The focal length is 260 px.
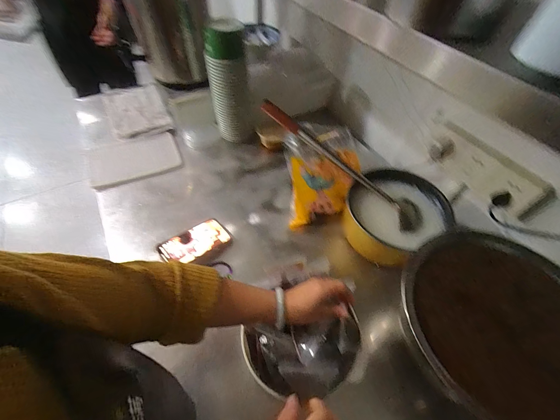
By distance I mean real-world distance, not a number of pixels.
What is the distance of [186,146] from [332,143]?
0.482 m

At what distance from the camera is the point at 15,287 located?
193mm

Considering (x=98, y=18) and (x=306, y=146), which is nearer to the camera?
(x=306, y=146)

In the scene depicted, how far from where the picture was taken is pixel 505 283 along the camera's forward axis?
0.441 m

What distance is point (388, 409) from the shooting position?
0.511 metres

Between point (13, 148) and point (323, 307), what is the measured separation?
2267mm

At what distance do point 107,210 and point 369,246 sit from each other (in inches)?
26.01

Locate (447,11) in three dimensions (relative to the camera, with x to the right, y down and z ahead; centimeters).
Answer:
(20.3, -24.1, 31.4)

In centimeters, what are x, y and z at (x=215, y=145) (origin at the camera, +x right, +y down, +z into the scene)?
(-20.6, -20.6, 82.3)

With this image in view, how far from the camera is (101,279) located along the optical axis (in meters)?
0.271

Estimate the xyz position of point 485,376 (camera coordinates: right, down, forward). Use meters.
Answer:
(0.298, 0.242, 0.376)

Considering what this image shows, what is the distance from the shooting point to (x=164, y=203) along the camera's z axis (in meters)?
0.705

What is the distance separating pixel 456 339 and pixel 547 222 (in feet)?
1.207

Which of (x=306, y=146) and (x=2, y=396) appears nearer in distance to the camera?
(x=2, y=396)

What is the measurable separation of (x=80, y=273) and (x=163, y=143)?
664mm

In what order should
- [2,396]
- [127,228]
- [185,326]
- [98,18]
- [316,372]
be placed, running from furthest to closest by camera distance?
[98,18] > [127,228] > [316,372] > [185,326] > [2,396]

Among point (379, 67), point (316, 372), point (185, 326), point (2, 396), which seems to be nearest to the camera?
point (2, 396)

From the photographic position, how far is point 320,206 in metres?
0.652

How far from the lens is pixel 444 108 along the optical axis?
645mm

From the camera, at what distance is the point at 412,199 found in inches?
24.47

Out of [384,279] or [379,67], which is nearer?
[384,279]

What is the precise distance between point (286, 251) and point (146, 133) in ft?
1.946

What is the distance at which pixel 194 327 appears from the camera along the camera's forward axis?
361 millimetres
